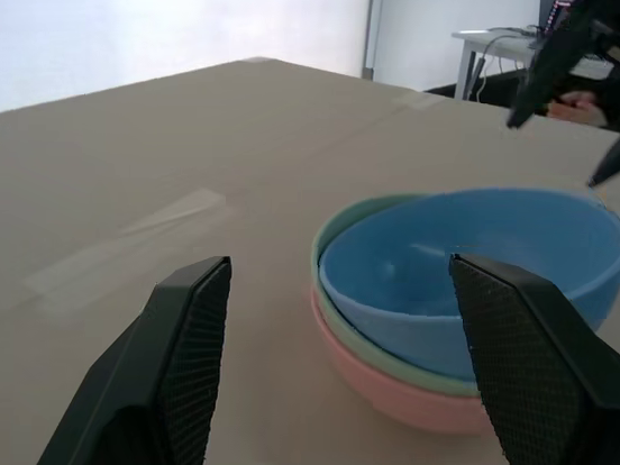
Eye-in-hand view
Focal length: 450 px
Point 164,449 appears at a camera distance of sixty-two millimetres.
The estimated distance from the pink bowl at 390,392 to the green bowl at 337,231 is ninety-four millimetres.
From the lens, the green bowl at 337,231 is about two hundred fifty-one millimetres away.
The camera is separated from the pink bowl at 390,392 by one hundred ninety millimetres.
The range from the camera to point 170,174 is four hundred thirty-nine millimetres.
